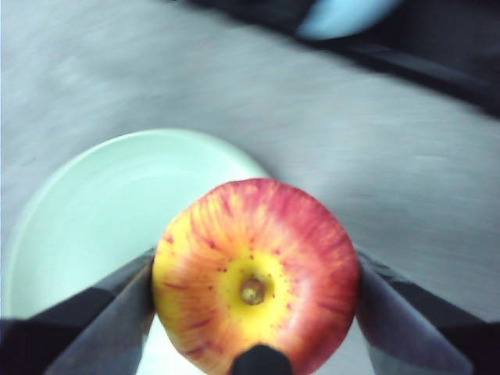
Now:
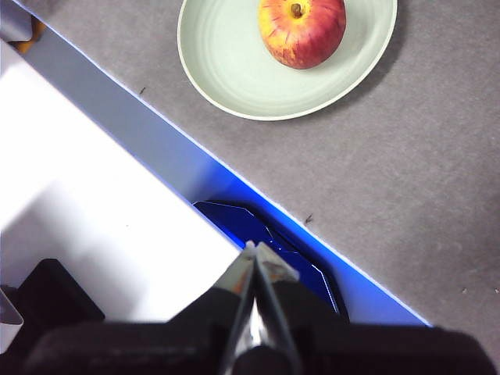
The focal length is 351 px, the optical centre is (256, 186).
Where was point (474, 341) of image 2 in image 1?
on the gripper
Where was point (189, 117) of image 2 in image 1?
out of view
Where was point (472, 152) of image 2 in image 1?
out of view
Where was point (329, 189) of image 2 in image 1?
out of view
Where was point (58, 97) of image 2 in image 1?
out of view
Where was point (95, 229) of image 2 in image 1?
out of view
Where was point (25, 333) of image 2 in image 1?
out of view
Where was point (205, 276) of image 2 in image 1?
out of view
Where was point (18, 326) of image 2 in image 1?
out of view
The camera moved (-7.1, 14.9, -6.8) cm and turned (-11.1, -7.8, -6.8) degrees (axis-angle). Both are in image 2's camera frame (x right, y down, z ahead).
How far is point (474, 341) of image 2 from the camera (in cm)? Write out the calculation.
Match in image 1: it moves with the camera, so can't triangulate
Estimated depth ≈ 5.7 cm
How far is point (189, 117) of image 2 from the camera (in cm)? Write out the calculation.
Match in image 1: out of view, so can't triangulate
Estimated depth ≈ 35.8 cm
